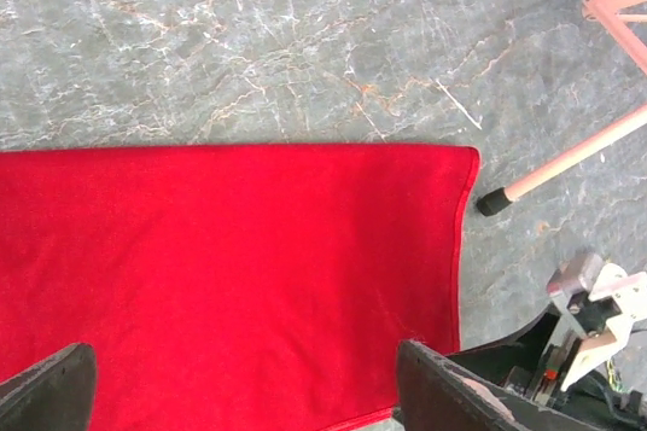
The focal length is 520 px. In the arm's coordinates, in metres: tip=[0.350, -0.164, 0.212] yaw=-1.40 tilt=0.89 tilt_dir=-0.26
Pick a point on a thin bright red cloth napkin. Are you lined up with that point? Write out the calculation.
Thin bright red cloth napkin: pixel (243, 266)
Spot straight below the gripper: (97, 290)
Offset right in the picture ≈ 0.102 m
Offset up in the picture ≈ 0.012 m
Picture right, in the arm's axes = (cos(yaw), sin(yaw)) = (cos(-1.40), sin(-1.40)) = (0.170, -0.985)
Picture up, in the arm's axes = (-sin(yaw), cos(yaw)) = (0.985, 0.170)
Move = offset right × picture right + offset up × picture up = 0.102 × (0.170, -0.985) + 0.012 × (0.985, 0.170) = (0.029, -0.098) m
New position = tip + move = (0.350, -0.164) + (0.029, -0.098) = (0.379, -0.262) m
Distance to move = √(0.029² + (-0.098)²) = 0.102 m
Lined up (within 0.02 m)? 0.102 ≥ 0.02, so no
